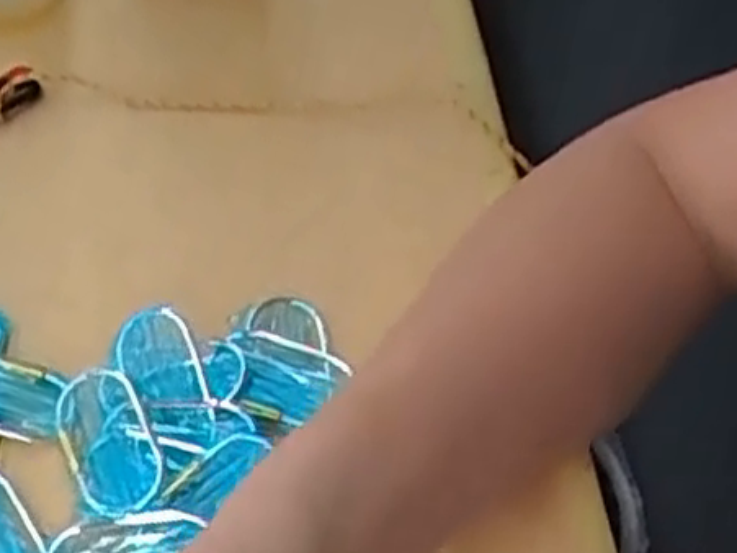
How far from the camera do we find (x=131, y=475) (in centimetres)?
38.3

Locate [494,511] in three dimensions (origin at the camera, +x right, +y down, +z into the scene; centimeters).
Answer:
(4.1, 7.7, 36.8)

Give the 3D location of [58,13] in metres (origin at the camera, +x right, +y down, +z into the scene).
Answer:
(-0.156, -0.132, 0.562)

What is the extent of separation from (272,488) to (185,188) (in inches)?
11.39

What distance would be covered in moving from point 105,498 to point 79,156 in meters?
0.213

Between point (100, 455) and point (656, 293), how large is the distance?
198 millimetres

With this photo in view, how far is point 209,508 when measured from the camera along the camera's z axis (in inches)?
14.89

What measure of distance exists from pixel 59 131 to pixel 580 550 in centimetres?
30.8

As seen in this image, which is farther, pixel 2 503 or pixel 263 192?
pixel 263 192

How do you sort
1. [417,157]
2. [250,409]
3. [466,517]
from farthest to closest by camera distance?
[417,157] > [250,409] > [466,517]

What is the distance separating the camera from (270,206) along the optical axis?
56.4 cm

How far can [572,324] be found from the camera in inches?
14.57

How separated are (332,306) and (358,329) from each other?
0.87 inches

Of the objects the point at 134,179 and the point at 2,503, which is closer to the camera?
the point at 2,503

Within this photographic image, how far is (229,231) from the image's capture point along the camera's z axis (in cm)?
57.8

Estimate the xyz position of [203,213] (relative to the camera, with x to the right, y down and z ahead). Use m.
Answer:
(-0.084, -0.032, 0.568)

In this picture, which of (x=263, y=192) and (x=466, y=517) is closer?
(x=466, y=517)

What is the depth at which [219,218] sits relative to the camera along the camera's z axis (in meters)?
0.571

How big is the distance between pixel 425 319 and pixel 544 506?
80 millimetres

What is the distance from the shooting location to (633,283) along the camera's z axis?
37.3 cm

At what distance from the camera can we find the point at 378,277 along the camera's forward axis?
0.594 m

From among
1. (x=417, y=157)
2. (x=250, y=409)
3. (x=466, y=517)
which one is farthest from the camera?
(x=417, y=157)

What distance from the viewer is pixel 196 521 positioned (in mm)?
373
